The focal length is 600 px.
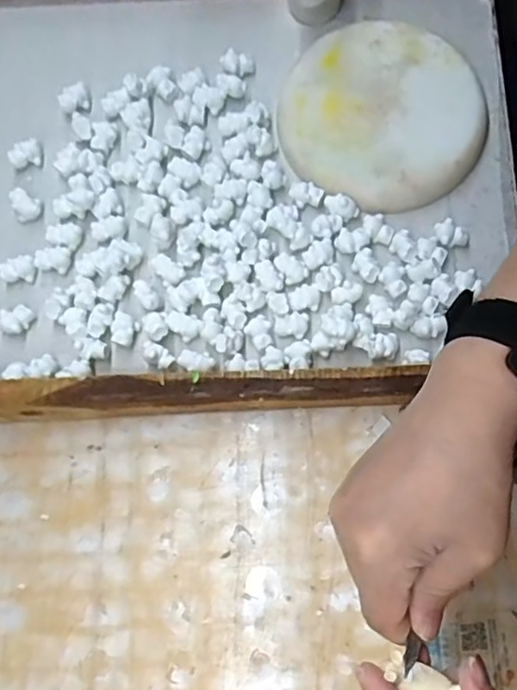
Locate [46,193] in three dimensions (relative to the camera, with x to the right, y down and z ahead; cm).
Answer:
(-16.2, -11.3, 52.0)

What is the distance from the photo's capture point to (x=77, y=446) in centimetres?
45.8

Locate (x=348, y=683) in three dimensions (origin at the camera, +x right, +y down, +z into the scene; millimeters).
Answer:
(60, 230, 371)

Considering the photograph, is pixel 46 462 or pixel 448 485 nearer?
pixel 448 485

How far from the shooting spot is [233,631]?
0.39 meters

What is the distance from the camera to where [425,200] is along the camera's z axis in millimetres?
484

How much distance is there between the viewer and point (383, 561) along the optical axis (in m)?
0.22

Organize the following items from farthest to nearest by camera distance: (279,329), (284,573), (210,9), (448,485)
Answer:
(210,9) → (279,329) → (284,573) → (448,485)

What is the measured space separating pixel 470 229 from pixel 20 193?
13.88 inches

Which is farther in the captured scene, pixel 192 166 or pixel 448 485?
pixel 192 166

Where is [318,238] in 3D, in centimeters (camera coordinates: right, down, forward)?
(4.8, -7.9, 47.7)

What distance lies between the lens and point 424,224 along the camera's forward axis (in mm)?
478

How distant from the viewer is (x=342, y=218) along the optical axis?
480 millimetres

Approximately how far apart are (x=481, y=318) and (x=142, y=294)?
28.0cm

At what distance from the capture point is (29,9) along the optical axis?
1.943 feet

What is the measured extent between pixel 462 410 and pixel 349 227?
0.27m

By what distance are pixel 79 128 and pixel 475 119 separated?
31.4 centimetres

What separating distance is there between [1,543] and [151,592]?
11.5cm

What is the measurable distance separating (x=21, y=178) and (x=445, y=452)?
43.6 centimetres

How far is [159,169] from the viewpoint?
50.5 centimetres

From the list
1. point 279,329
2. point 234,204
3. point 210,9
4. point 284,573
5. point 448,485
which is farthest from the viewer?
point 210,9

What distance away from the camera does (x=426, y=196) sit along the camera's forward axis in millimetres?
481

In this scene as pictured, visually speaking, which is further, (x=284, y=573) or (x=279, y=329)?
(x=279, y=329)
